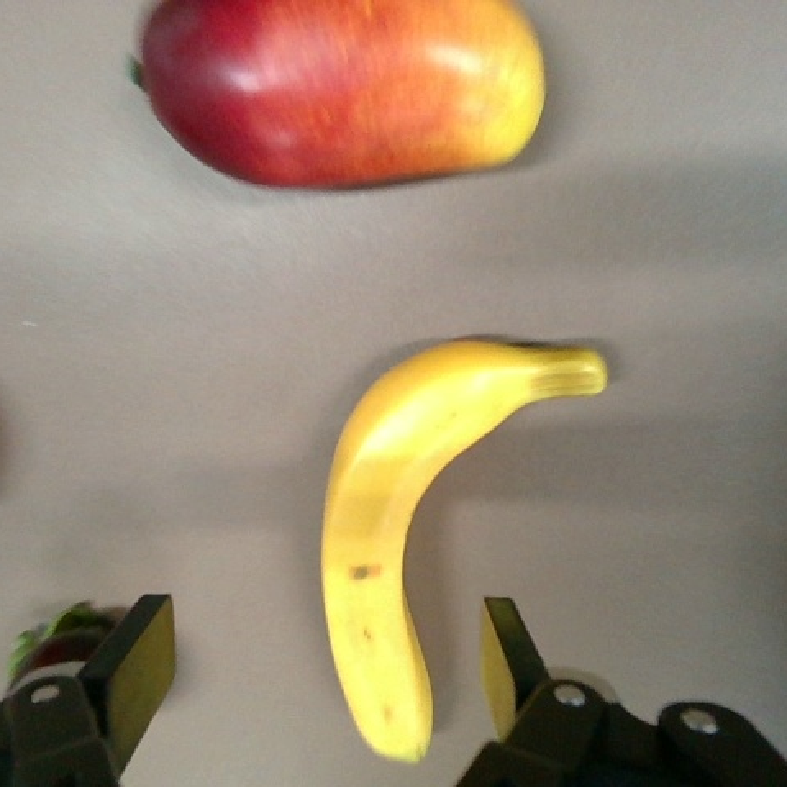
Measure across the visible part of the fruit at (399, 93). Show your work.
Actual span ≈ 11.7 cm
Opposite edges: (148, 93), (543, 93)
Span in pixels = 543 - 148 = 395 px
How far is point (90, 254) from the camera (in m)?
0.253
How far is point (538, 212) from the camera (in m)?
0.222
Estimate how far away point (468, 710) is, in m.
0.290
